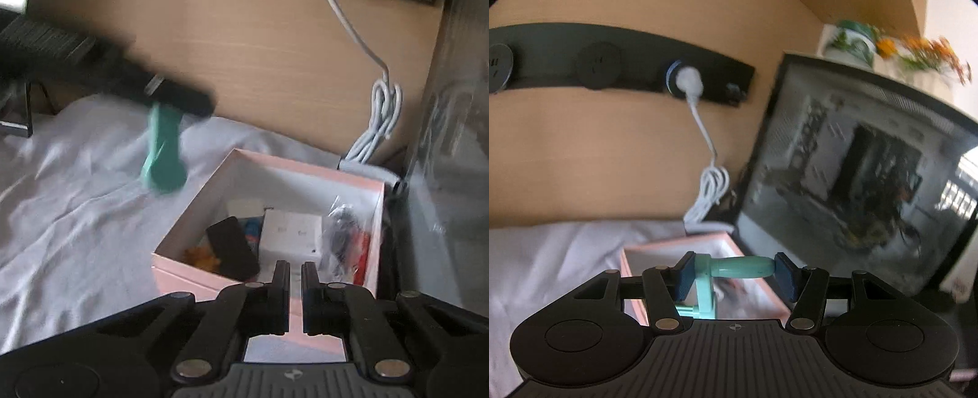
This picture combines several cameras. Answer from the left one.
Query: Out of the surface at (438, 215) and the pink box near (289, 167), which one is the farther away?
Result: The pink box near (289, 167)
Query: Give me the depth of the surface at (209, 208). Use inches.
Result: 15 in
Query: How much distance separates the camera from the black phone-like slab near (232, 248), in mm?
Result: 356 mm
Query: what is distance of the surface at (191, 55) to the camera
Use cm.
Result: 45 cm
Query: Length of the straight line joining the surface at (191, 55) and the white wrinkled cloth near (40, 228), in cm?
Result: 31 cm
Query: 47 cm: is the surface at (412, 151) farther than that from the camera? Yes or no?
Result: No
